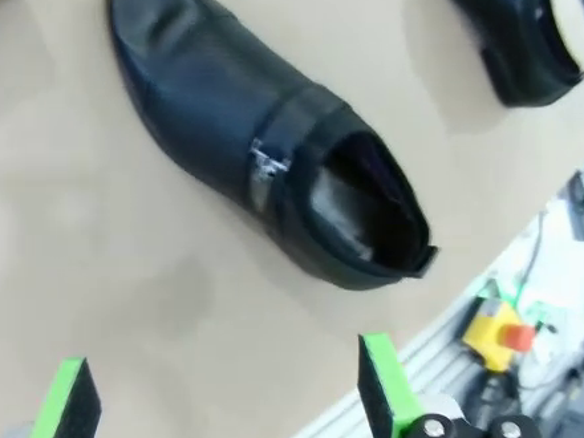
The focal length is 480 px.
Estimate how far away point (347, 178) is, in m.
0.302
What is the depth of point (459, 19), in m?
0.427
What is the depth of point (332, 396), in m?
0.372
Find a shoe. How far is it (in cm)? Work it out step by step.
Location: (230, 110)
Edge pixels: (217, 190), (307, 80)
Size in pixels = √((307 − 217)² + (190 − 80)²) = 142 px
Real size ≈ 8.8 cm
Distance from the camera = focal length × real size ÷ size in pixels = 480 × 8.8 ÷ 142 = 29.7 cm
